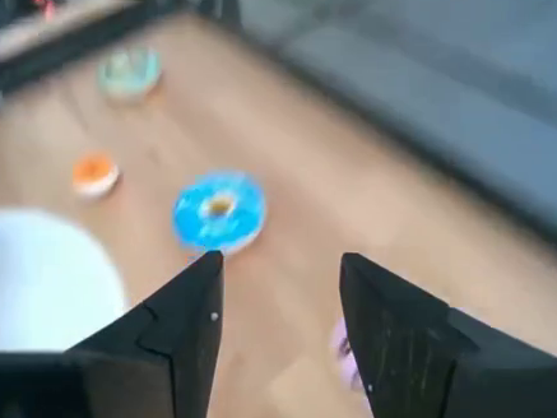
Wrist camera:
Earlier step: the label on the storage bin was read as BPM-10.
1. Is it point column 52, row 114 or point column 22, row 274 that's farther from the camera?
Point column 52, row 114
2. Along the viewing direction, how far away is point column 194, row 297?
7.6 centimeters
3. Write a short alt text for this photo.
A blurry view past two black gripper fingers of a wooden surface with a white round object and several small colourful items.
4. How long would a straight line from the blue donut at column 219, row 213 to point column 245, row 98 be?
19.1 centimeters
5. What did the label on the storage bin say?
The storage bin's label said BPM-10.
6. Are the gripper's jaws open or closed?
Open
7. Of the blue donut at column 219, row 213 and point column 159, row 381, which one is farther from the camera?
The blue donut at column 219, row 213
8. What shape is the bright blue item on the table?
A ring with a hole in the middle
